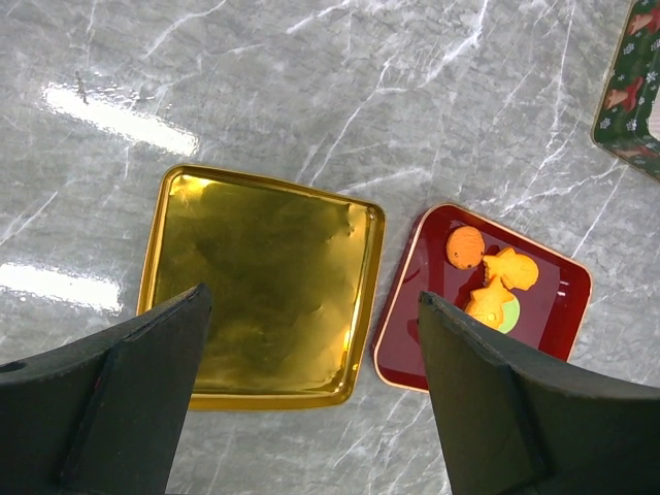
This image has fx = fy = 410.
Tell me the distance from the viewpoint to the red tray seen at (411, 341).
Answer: 37.2 centimetres
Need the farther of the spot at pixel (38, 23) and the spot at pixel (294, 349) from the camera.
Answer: The spot at pixel (294, 349)
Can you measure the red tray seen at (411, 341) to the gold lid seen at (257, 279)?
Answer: 15.7 centimetres
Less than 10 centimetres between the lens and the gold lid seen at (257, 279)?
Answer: No
